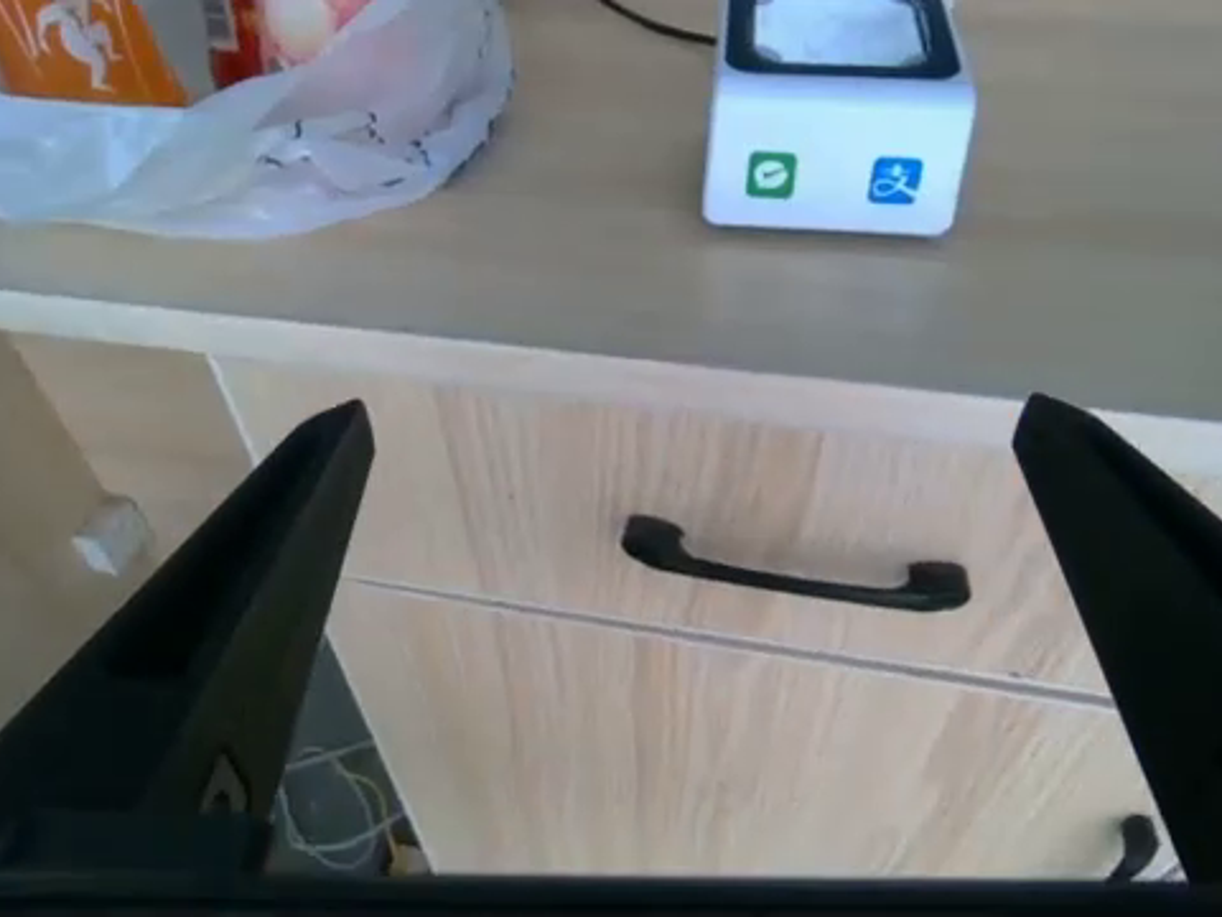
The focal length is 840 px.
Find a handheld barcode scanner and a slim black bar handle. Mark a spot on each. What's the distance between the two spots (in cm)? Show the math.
Handheld barcode scanner: pixel (841, 115), depth ≈ 27.0 cm
Slim black bar handle: pixel (933, 589), depth ≈ 27.8 cm
Difference across the image ≈ 15.8 cm
Depth difference = 27.8 - 27.0 = 0.8 cm
Total distance = √(difference across the image² + depth difference²) = √(15.8² + 0.8²) = 15.8 cm
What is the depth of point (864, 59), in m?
0.285
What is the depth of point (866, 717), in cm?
36.2
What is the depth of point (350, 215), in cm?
31.4
